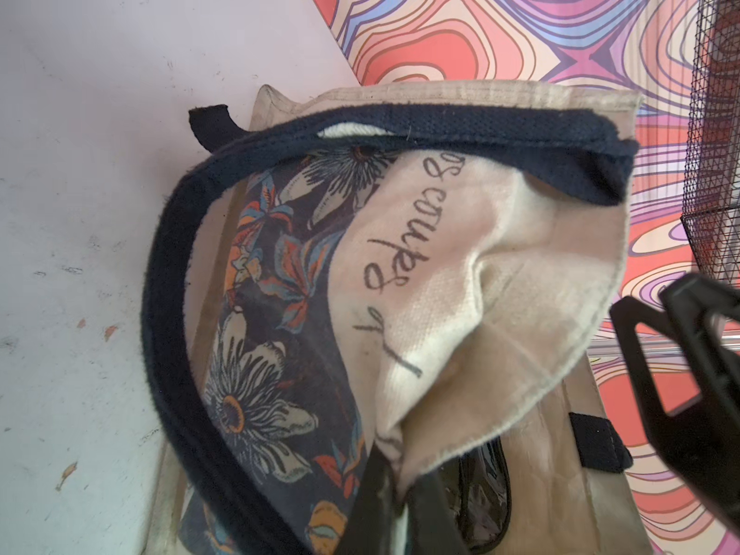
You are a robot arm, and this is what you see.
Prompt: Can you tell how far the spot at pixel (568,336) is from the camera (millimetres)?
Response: 77 mm, roughly.

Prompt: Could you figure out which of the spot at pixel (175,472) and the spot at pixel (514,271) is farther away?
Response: It would be the spot at pixel (175,472).

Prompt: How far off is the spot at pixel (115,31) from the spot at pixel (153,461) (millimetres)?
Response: Around 249 mm, point to point.

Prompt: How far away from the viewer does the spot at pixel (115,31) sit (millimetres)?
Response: Looks like 209 mm.

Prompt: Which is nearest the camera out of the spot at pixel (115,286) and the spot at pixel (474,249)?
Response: The spot at pixel (474,249) is nearer.

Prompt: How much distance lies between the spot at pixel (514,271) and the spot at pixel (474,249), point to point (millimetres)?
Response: It's about 13 mm.

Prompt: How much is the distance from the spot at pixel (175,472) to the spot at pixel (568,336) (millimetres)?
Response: Close to 222 mm.

